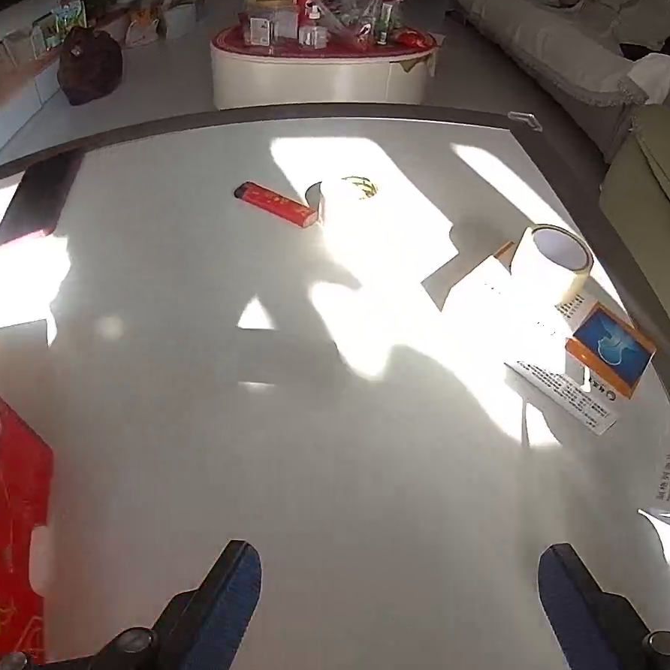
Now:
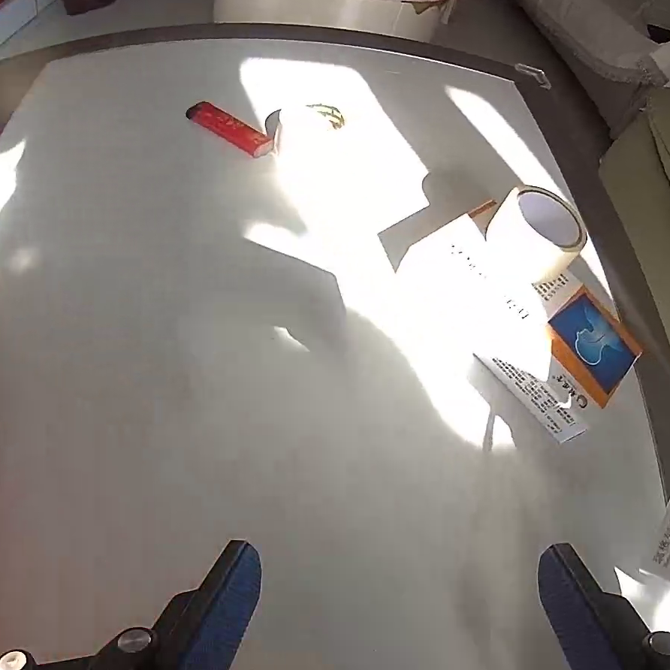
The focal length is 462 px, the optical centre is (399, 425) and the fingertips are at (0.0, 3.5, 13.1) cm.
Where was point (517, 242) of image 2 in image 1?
[537, 273]
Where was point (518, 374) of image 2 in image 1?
[555, 381]
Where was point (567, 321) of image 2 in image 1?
[589, 333]
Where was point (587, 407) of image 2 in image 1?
[615, 399]
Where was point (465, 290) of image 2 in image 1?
[500, 317]
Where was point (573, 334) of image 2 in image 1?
[595, 343]
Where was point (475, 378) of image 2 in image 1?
[522, 392]
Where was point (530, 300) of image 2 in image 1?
[555, 319]
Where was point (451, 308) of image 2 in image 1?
[492, 335]
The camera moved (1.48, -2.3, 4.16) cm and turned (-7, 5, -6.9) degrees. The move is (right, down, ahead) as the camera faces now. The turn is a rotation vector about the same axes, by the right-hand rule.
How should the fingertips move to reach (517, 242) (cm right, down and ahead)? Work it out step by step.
Same point in image 1: (537, 273)
Lens distortion: too large to triangulate
Estimated depth ~ 21.7 cm
Right of the camera ~ 6.1 cm
Down from the camera ~ -9.3 cm
From the fingertips = (right, down, depth) - fingertips = (6.1, -9.3, 21.7) - (0.0, 3.5, 13.1) = (6.1, -12.8, 8.6) cm
Between the fingers? no
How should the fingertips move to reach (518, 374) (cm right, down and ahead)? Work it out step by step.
Same point in image 1: (555, 381)
Lens distortion: small
With the camera's turn undone = (555, 381) rotated by (7, -5, 6.9) degrees = (521, 342)
Parallax in y = 342 - 374 = -32 px
Pixels from centre = 342 - 425 = -83 px
Depth = (focal length * move down - pixels from centre * move ahead) / parallax = (462 * (-2.3) - (-83) * 4.16) / (-32) = (-1062.6 - (-345.28)) / (-32) = -717.32 / (-32) = 22.4 cm
Right of the camera ~ 5.9 cm
Down from the camera ~ -2.5 cm
From the fingertips = (right, down, depth) - fingertips = (5.9, -2.5, 22.4) - (0.0, 3.5, 13.1) = (5.9, -6.0, 9.3) cm
Between the fingers? no
